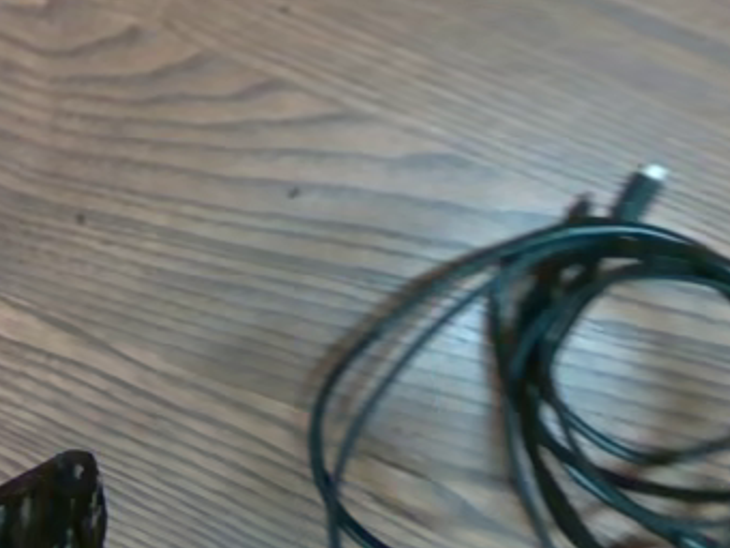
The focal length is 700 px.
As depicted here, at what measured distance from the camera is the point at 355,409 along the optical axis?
27.7 centimetres

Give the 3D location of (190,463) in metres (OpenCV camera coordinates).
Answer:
(-0.066, 0.072, 0.276)

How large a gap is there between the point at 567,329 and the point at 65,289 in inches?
7.84

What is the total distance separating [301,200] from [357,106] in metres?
0.046

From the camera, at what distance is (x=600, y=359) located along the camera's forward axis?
10.87 inches

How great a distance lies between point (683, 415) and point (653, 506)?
0.123 ft

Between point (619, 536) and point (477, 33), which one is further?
point (477, 33)

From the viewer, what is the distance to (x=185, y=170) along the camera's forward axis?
28.9 centimetres

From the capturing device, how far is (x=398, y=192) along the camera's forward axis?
0.937ft

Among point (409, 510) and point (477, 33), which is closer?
point (409, 510)

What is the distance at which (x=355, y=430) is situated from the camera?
0.275 m

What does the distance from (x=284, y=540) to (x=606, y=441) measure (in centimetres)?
13.0

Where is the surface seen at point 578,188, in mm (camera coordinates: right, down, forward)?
(89, -36, 284)

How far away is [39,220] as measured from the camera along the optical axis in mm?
288

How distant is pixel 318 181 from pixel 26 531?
8.51 inches

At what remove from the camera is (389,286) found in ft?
0.924

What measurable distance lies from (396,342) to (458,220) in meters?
0.056

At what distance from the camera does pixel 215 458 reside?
0.907 feet

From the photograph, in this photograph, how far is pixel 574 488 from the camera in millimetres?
271

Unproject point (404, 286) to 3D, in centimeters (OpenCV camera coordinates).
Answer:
(1.6, 0.5, 28.1)
